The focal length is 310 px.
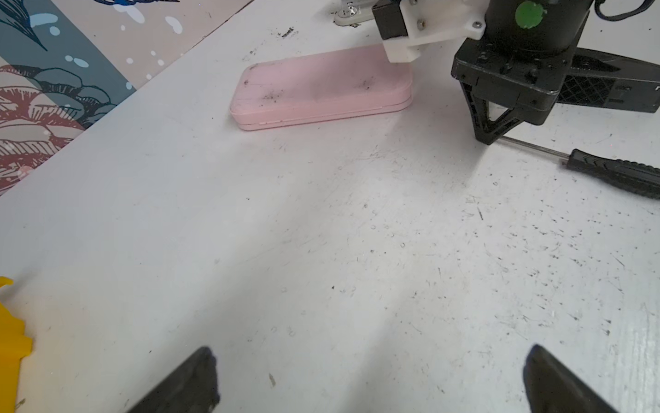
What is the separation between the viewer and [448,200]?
25.2 centimetres

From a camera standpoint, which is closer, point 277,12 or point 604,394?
point 604,394

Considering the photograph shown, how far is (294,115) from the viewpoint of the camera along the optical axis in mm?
335

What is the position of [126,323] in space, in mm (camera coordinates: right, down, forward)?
(-160, 86, 277)

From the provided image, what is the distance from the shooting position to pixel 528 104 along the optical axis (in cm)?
17.3

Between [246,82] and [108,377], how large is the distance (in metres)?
0.28

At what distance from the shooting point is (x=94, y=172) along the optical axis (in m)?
0.40

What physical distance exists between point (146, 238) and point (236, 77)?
9.09 inches

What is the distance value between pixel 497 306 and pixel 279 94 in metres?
0.28

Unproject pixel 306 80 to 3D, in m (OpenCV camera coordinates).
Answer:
(-0.024, -0.131, 0.339)

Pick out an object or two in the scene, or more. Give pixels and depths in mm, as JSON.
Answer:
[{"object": "screwdriver", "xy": [622, 174], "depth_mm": 210}, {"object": "pink case", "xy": [318, 86], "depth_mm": 328}]

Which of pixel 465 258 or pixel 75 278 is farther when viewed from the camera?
pixel 75 278

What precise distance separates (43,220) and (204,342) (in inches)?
10.22

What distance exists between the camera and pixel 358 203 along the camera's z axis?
0.28 m

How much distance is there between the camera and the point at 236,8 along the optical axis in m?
0.59

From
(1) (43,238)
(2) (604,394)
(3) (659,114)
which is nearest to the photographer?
(2) (604,394)

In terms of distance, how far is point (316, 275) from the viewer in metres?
0.25

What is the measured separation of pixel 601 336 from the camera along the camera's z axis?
0.18 m
